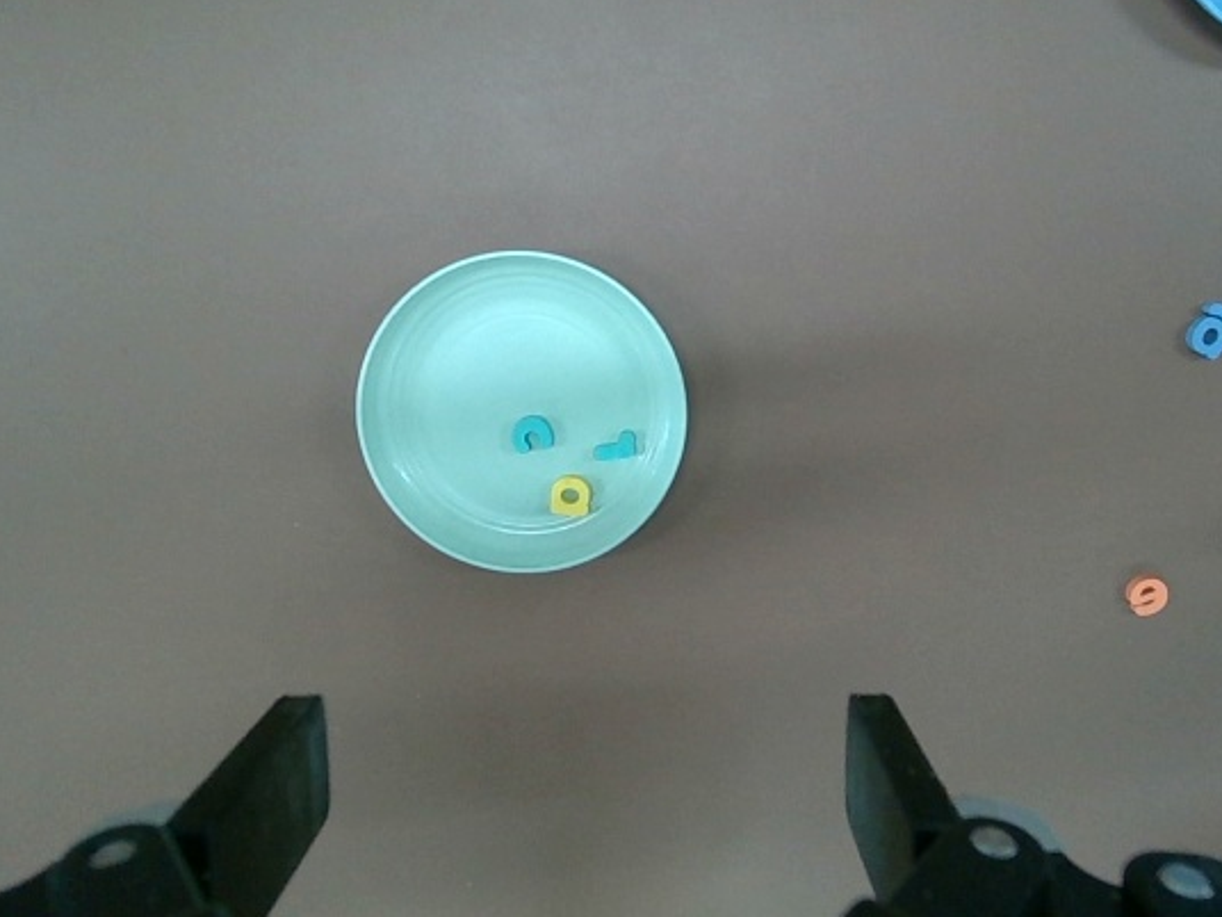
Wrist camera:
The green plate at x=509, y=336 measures 19.7 cm across.
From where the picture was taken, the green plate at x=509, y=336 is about 54.3 cm away.
